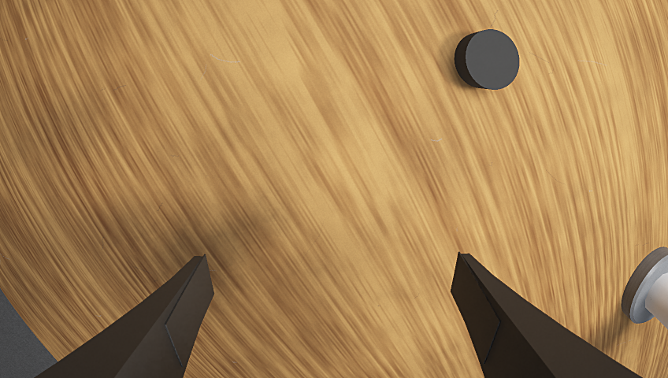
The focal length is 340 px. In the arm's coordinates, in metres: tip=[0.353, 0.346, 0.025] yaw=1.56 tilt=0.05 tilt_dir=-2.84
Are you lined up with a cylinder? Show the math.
Cylinder: at (487, 60)
Where the gripper would land: (333, 179)
Gap right in the picture ≈ 0.091 m
Gap up in the picture ≈ 0.080 m
Picture right, in the arm's axes = (cos(yaw), sin(yaw)) = (cos(1.56), sin(1.56)) = (0.011, 1.000)
Picture up, in the arm's axes = (-sin(yaw), cos(yaw)) = (-1.000, 0.011)
Move = gap right × picture right + gap up × picture up = 0.091 × (0.011, 1.000) + 0.080 × (-1.000, 0.011) = (-0.079, 0.092) m
Target = tip + move = (0.353, 0.346) + (-0.079, 0.092) = (0.274, 0.438) m
Length of the move = √((-0.079)² + 0.092²) = 0.121 m
Lined up (within 0.02 m)? 0.121 ≥ 0.02, so no
